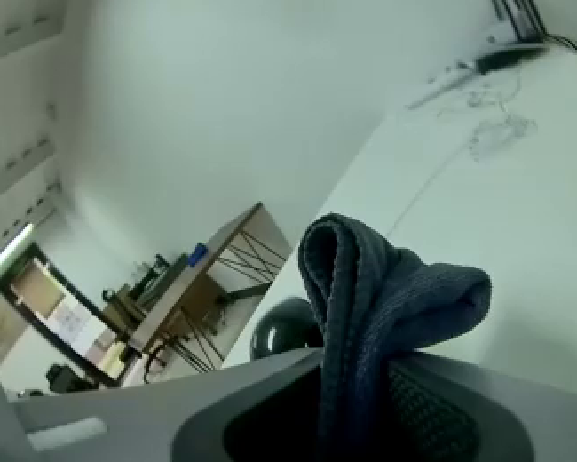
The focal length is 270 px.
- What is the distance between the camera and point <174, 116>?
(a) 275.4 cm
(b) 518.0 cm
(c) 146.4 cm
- (c)
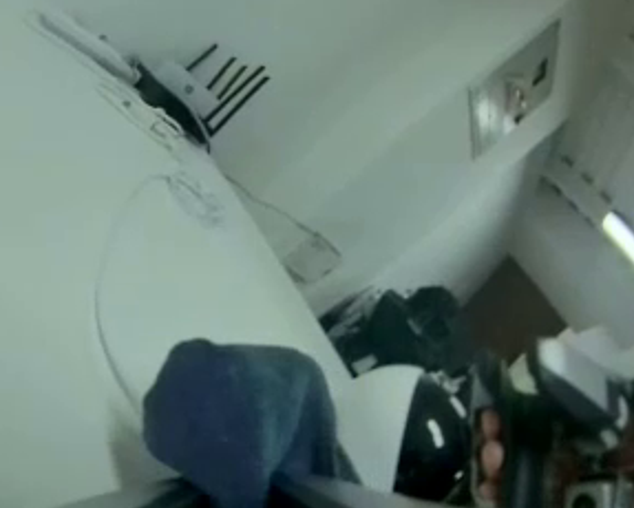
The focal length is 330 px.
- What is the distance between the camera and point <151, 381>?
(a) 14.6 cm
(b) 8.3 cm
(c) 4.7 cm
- (a)
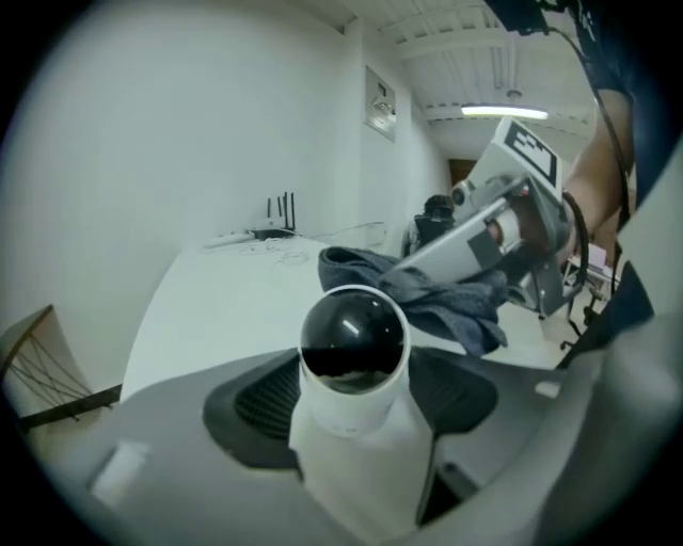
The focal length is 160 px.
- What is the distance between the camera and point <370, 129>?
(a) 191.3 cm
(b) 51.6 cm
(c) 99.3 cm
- (c)
